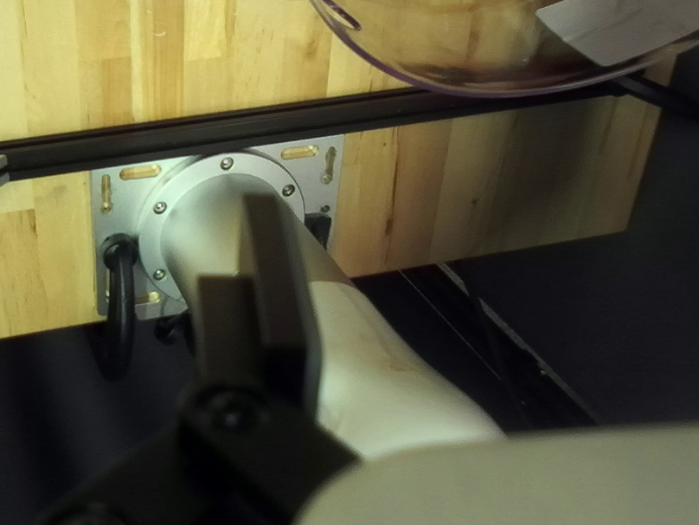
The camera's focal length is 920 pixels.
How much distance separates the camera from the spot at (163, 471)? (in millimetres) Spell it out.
ninety-nine millimetres
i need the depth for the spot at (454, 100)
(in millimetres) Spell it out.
seven hundred one millimetres
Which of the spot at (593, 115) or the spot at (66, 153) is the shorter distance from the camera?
the spot at (66, 153)
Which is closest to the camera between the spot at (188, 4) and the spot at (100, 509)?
the spot at (100, 509)
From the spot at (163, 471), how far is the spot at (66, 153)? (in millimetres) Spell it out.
five hundred sixteen millimetres
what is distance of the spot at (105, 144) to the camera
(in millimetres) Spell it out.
five hundred ninety-one millimetres
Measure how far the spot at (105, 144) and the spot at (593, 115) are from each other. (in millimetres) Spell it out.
three hundred ninety-one millimetres
